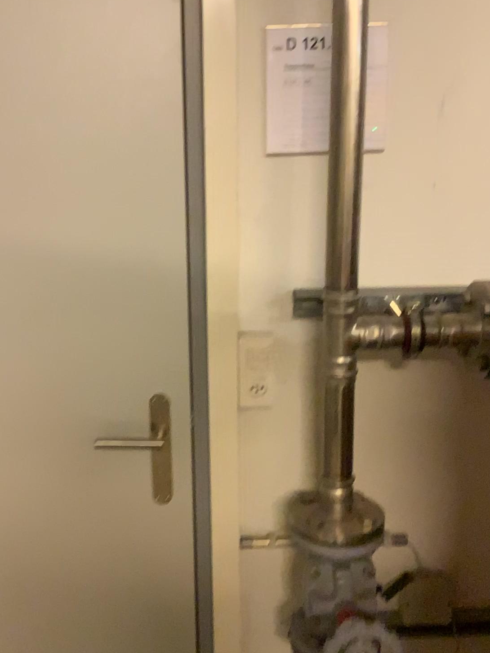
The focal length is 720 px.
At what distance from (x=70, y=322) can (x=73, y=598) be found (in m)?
0.60

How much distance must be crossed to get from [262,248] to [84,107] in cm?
41

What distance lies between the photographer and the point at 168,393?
4.60ft

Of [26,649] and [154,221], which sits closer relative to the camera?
[154,221]

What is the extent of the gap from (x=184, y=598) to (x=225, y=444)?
36 cm

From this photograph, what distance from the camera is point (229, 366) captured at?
1383 millimetres

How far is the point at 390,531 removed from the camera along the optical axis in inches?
59.1

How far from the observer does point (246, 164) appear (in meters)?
1.32

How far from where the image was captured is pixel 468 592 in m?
1.55

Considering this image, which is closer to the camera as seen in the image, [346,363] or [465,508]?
[346,363]

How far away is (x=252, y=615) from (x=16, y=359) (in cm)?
75

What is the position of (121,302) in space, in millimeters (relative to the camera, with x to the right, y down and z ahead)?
(-234, -46, 1353)

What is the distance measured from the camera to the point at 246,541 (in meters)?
1.50

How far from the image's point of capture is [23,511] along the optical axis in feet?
4.74

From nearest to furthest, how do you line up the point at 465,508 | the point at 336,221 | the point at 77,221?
1. the point at 336,221
2. the point at 77,221
3. the point at 465,508

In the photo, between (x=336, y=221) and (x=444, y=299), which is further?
(x=444, y=299)

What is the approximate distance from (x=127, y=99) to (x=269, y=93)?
0.25 m

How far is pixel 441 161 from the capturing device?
1336 millimetres

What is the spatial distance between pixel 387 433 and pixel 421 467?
11cm

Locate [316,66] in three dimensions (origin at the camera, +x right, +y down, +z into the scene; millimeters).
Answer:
(127, -463, 1295)

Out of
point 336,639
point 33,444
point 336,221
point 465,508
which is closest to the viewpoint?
point 336,221

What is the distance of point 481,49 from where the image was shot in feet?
4.24

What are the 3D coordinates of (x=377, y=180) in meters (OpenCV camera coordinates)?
(0.24, -0.27, 1.35)
